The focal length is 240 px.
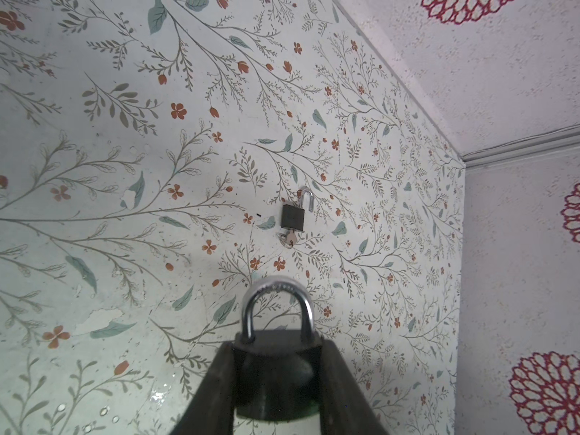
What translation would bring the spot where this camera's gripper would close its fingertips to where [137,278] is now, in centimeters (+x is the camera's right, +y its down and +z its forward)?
(-13.2, 0.2, 11.9)

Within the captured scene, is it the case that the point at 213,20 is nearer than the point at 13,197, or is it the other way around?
the point at 13,197

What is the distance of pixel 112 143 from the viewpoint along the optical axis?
211mm

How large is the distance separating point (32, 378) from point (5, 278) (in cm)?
7.1

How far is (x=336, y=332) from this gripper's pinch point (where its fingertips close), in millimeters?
292

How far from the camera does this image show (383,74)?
496 mm

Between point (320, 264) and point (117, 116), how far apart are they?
283 millimetres

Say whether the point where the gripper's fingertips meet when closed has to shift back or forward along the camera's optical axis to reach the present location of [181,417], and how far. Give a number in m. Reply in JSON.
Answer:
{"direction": "back", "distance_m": 0.035}

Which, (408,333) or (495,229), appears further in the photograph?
(495,229)

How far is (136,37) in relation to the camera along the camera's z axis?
229 mm

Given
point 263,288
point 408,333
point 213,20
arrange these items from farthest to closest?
point 408,333 → point 213,20 → point 263,288

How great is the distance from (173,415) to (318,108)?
393 mm

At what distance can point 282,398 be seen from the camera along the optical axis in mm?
81

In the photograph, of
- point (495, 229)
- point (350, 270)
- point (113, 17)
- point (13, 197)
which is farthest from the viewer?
point (495, 229)

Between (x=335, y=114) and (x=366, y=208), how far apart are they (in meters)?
0.16

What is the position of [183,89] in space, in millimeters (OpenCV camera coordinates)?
(-113, -128, 253)

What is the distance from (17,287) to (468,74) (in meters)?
0.76

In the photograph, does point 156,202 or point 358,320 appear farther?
point 358,320

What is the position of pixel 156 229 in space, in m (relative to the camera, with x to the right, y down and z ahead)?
(-0.128, 0.010, 0.226)

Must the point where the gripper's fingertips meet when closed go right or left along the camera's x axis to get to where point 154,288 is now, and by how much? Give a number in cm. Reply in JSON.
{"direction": "left", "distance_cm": 12.1}

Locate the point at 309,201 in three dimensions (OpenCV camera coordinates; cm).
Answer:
(2.5, -2.2, 34.6)

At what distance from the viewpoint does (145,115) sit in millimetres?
229

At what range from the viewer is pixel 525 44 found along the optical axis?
1.531 feet

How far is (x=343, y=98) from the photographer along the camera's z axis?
1.350ft

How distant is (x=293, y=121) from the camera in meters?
0.34

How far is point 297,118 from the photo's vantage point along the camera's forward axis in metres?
0.34

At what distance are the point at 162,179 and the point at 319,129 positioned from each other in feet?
0.78
